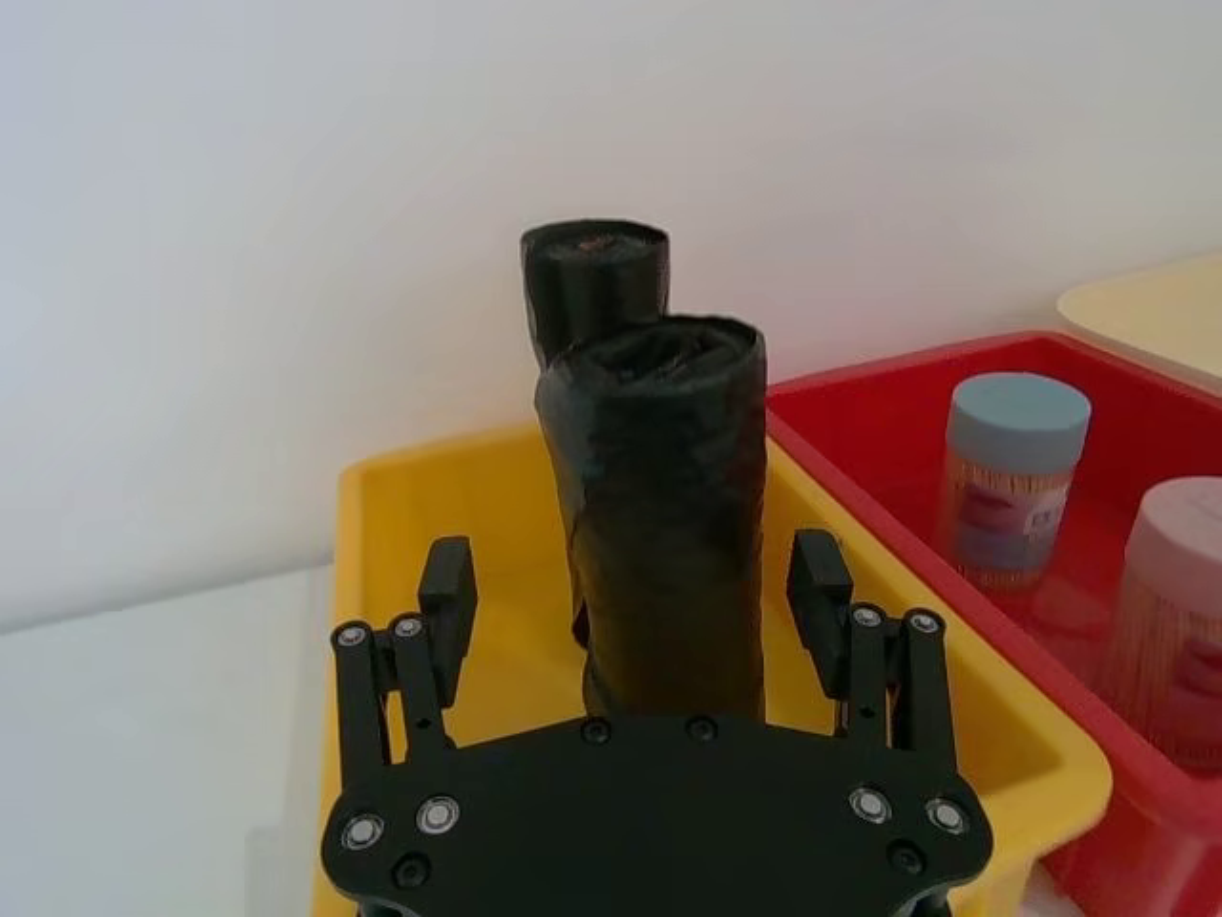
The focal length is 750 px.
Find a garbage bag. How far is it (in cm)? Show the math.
Pixel: (659, 497)
Endpoints: (564, 517), (758, 517)
Size in the image = 758 − 564 = 194 px
Actual size ≈ 4.4 cm
Distance = focal length × actual size ÷ size in the image = 750 × 4.4 ÷ 194 = 17.0 cm
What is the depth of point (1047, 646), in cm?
28.7
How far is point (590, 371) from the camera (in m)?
0.159
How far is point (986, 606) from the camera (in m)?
0.219
